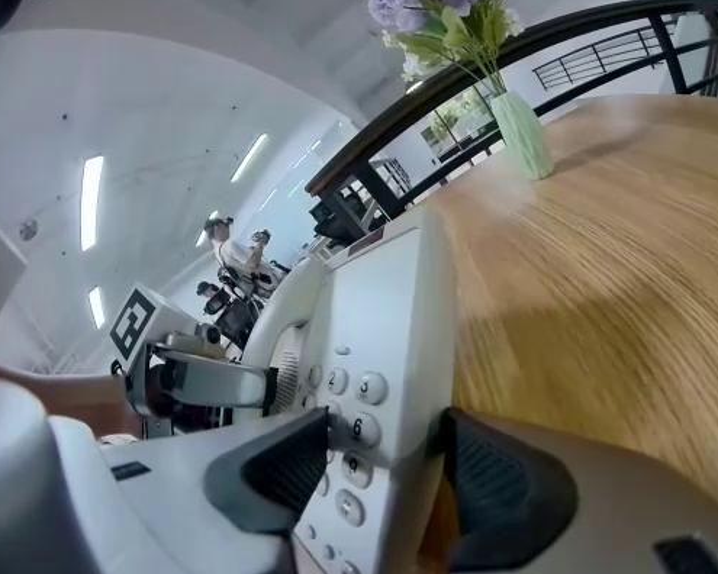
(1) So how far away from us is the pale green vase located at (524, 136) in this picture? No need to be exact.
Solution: About 205mm.
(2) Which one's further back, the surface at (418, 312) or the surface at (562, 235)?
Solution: The surface at (562, 235).
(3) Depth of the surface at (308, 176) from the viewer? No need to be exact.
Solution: About 4694mm.
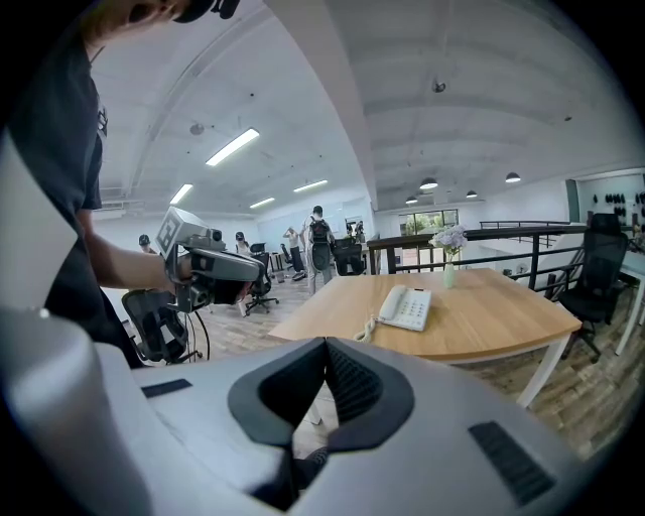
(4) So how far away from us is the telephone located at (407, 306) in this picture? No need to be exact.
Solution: About 516mm.
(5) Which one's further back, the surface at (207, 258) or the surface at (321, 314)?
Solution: The surface at (321, 314).
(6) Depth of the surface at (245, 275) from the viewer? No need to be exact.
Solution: About 192mm.
